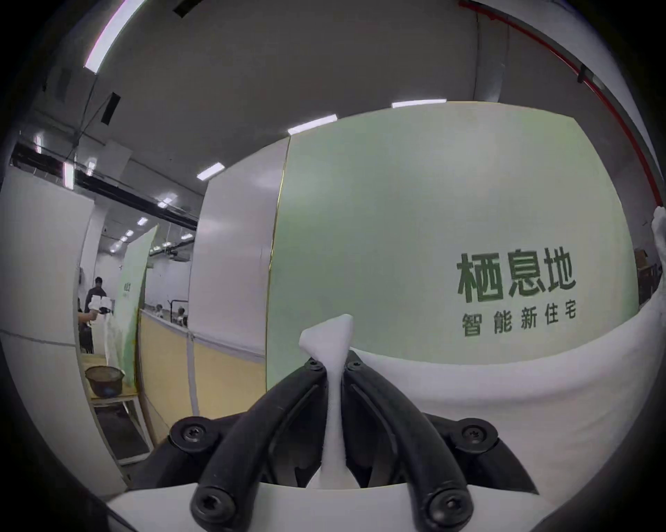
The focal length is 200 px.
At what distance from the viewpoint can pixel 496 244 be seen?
300 millimetres

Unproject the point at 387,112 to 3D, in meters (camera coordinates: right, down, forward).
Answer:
(0.165, -0.468, 0.464)

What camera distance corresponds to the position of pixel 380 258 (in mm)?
386

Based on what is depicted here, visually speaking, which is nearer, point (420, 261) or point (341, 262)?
point (420, 261)

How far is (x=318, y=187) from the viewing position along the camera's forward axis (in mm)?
486

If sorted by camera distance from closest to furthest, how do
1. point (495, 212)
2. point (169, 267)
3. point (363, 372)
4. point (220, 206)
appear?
point (363, 372) → point (495, 212) → point (220, 206) → point (169, 267)

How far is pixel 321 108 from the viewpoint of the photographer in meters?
3.072

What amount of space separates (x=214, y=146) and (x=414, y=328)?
17.675ft

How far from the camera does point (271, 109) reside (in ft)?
9.641

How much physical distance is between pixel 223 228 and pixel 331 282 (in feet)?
1.560

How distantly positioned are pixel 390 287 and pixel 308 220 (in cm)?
25.3

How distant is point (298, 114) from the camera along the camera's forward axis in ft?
10.432

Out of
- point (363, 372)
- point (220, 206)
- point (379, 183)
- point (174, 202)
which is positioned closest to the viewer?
point (363, 372)

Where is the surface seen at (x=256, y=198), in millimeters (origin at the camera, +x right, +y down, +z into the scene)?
(-249, -221, 583)

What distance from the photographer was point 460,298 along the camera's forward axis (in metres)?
0.311

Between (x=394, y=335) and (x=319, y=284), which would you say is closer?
(x=394, y=335)

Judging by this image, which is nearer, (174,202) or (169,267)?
(174,202)

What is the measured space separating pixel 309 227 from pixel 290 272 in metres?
0.117

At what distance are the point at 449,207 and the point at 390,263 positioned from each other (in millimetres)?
173

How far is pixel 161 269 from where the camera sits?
5.568 meters

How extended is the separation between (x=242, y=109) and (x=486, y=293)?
4.511m

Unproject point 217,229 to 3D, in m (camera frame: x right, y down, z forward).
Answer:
(-0.429, -0.141, 0.646)

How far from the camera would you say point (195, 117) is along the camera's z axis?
104.58 inches
